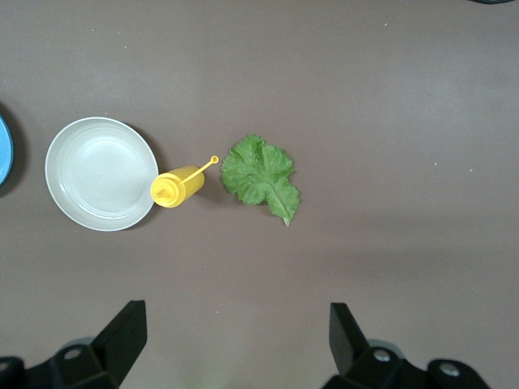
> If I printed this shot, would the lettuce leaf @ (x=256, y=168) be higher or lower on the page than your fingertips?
higher
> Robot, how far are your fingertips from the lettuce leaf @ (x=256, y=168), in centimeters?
39.4
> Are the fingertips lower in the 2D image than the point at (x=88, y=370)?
no
